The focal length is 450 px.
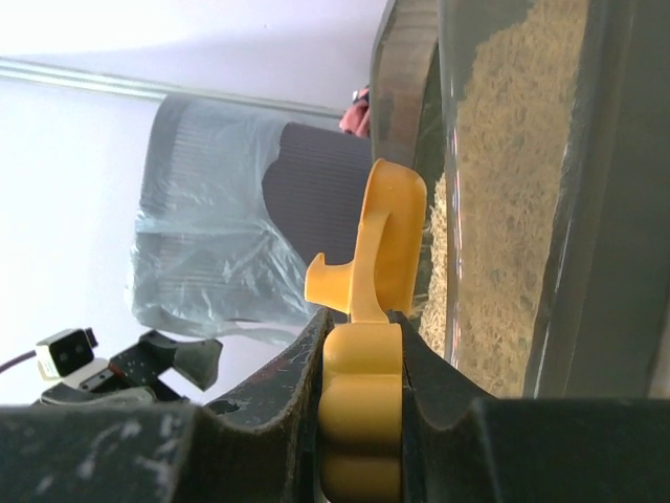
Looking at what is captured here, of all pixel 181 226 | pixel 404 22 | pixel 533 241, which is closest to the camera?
pixel 533 241

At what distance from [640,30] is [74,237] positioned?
3.388 ft

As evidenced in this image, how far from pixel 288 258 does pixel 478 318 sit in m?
0.18

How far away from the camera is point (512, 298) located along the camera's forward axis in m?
0.27

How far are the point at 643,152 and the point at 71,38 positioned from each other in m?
1.01

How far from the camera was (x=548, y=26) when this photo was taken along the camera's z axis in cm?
26.3

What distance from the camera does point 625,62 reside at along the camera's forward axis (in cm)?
13.6

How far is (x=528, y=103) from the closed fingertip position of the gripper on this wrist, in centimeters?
21.2

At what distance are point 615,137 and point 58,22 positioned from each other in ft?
3.21

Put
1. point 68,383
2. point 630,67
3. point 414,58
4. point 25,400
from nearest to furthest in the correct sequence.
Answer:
1. point 630,67
2. point 414,58
3. point 68,383
4. point 25,400

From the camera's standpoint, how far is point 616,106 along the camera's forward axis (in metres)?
0.14

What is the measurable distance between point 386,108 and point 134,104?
0.82 meters

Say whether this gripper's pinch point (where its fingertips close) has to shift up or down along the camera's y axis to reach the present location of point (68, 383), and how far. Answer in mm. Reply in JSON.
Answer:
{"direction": "down", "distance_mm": 118}

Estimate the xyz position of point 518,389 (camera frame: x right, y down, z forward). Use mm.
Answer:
(107, 80, 254)

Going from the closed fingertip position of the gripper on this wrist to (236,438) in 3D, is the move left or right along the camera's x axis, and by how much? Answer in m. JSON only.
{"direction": "left", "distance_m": 0.020}

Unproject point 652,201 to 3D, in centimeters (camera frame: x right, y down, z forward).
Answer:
(11.7, -1.8, 15.5)

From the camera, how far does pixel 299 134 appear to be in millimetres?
455

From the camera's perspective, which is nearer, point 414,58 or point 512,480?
point 512,480

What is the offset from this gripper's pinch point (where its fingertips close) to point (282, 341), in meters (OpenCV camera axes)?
(-0.062, 0.068, 0.309)

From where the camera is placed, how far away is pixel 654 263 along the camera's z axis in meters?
0.16

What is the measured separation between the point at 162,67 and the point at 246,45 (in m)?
0.22

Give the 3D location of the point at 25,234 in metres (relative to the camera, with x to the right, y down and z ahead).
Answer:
(-0.613, -0.034, 0.956)

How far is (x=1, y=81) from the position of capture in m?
0.99

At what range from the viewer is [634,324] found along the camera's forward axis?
161mm

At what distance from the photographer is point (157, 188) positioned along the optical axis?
16.71 inches

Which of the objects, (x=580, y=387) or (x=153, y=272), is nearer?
(x=580, y=387)

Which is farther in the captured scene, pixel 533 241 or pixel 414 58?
pixel 414 58
